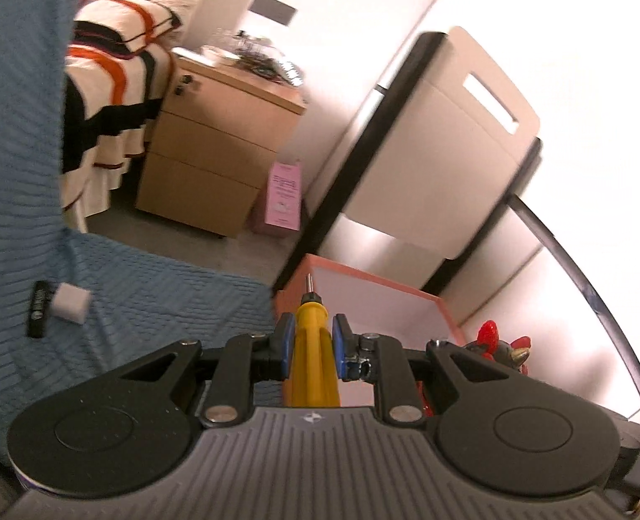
Q: Taking depth into account, what's the distance between the spot at pixel x=319, y=391 and the spot at pixel x=226, y=82?
A: roughly 912 mm
Q: As seen in the photo, which lies farther from the camera: the spot at pixel x=187, y=295 or the spot at pixel x=392, y=116?
A: The spot at pixel x=187, y=295 is farther.
Q: which is deeper the spot at pixel x=95, y=339 or the spot at pixel x=290, y=38
A: The spot at pixel x=290, y=38 is more distant.
Q: From this vantage point, how far off is the spot at pixel x=226, y=82?
A: Maybe 776 mm.
